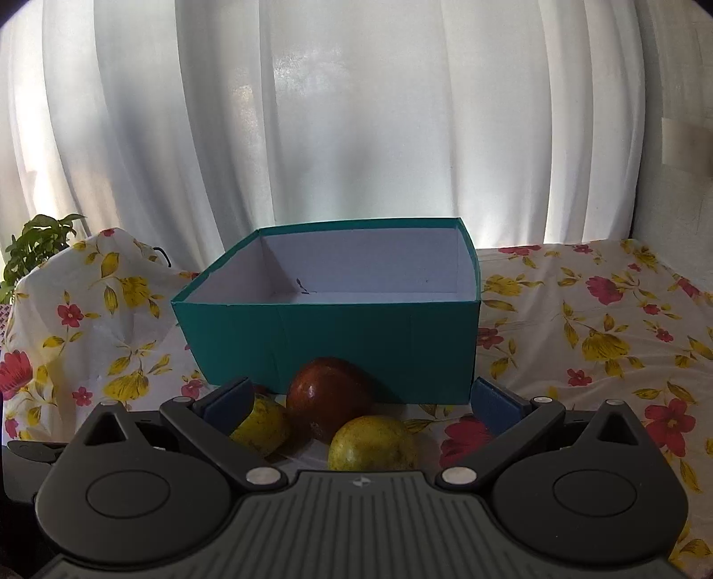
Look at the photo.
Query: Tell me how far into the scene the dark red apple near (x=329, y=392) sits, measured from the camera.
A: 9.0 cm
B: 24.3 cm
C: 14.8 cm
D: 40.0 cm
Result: B
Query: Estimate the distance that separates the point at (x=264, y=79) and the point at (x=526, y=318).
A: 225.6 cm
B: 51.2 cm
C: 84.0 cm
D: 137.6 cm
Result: B
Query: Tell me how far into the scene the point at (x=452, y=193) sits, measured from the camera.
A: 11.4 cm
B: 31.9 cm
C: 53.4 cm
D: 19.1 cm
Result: C
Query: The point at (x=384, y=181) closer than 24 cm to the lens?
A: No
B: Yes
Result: A
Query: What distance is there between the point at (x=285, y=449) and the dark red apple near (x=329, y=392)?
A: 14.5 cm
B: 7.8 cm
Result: B
